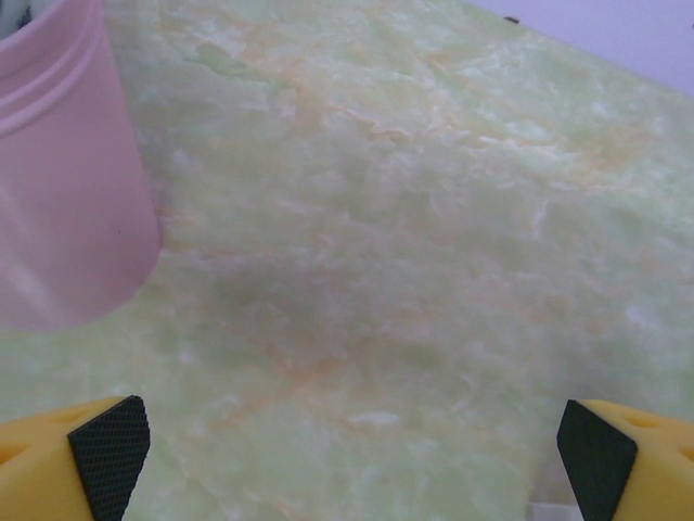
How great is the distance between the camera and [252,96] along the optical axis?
319mm

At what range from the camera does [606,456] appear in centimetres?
8.2

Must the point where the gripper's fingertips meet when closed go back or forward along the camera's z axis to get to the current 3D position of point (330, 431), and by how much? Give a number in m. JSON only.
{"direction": "forward", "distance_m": 0.133}

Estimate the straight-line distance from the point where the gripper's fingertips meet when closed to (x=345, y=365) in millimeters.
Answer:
155

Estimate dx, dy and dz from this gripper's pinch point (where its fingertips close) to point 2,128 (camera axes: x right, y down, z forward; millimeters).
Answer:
(-91, -64, 16)

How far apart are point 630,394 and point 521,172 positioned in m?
0.183

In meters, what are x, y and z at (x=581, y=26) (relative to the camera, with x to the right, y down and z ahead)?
(0.245, -0.244, 0.441)

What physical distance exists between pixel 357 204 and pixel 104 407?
0.757ft

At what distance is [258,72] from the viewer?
1.085 feet

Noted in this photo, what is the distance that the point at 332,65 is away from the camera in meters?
0.354

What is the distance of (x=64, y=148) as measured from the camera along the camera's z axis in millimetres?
133

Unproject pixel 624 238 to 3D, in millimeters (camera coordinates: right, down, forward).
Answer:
(228, -18, 348)

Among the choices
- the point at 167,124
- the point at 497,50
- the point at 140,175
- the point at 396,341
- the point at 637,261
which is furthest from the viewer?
the point at 497,50

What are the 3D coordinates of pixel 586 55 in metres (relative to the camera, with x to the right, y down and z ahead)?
(0.259, -0.221, 0.457)

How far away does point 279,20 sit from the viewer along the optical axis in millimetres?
364

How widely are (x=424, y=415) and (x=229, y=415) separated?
109mm

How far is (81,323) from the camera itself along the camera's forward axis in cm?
22.2

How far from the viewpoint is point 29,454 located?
0.066 meters

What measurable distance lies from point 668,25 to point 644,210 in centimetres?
20.5

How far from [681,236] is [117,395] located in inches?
17.45

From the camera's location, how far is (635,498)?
0.074 m

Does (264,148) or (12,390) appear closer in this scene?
(12,390)

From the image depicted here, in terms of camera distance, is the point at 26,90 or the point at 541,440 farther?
the point at 541,440

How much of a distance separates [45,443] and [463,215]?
0.951ft

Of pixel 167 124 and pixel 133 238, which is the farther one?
pixel 167 124

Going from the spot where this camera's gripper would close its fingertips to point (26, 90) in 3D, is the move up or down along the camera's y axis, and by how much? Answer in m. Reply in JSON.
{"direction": "up", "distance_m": 0.074}

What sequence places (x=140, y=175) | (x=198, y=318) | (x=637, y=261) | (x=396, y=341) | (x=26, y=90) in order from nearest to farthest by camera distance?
(x=26, y=90), (x=140, y=175), (x=198, y=318), (x=396, y=341), (x=637, y=261)
